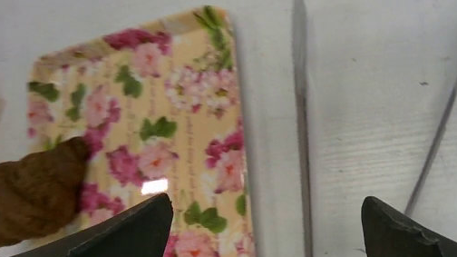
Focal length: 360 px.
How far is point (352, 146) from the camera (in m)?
0.253
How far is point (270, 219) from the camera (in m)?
0.266
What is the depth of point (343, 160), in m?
0.254
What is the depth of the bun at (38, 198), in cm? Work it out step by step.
True size ~ 6.7 cm
Endpoints: (24, 156), (51, 233)
Size in the image = sqrt((51 - 24)**2 + (233 - 156)**2) = 82 px
Depth = focal length * true size / size in the image = 360 * 6.7 / 82 = 29.4 cm
